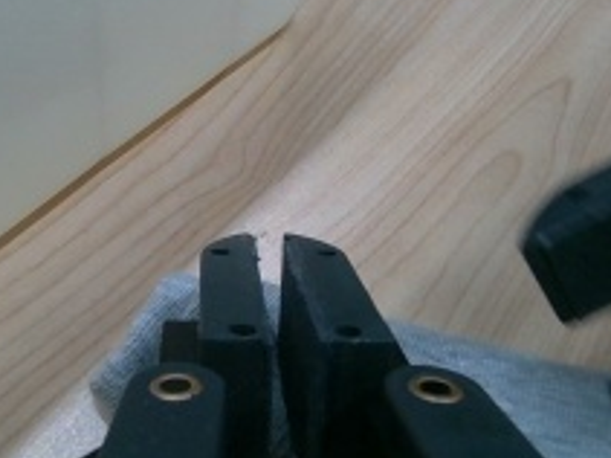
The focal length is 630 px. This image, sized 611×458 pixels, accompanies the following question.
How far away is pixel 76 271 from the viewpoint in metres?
0.142

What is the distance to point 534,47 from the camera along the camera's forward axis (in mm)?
238

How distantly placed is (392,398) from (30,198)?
0.347 ft

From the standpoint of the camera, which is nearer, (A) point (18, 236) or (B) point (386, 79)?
(A) point (18, 236)

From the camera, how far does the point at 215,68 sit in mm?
191

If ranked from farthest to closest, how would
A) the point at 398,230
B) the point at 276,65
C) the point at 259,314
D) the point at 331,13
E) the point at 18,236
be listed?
the point at 331,13 > the point at 276,65 > the point at 398,230 > the point at 18,236 > the point at 259,314

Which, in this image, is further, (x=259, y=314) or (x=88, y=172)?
(x=88, y=172)

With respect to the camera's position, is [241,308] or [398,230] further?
[398,230]

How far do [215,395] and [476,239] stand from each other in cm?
11.5

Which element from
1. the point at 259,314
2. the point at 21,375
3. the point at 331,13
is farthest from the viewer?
the point at 331,13

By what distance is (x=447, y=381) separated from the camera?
2.90 inches

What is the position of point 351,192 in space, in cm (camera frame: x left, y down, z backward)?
(-1.2, -1.0, -17.4)

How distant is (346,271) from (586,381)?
0.192ft

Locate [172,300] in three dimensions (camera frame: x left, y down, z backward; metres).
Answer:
(0.026, 0.014, -0.120)

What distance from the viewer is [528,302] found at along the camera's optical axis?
156 mm

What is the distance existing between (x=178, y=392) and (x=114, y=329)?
0.070m

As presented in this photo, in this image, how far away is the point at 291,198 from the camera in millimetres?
169

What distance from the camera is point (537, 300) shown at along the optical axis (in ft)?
0.515

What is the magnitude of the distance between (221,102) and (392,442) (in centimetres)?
14.4

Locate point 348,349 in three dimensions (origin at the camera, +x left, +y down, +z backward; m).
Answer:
(-0.005, 0.014, -0.076)

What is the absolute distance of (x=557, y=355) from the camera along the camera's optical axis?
0.481 ft

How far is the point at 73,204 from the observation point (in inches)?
6.13

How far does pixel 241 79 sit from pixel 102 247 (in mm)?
81
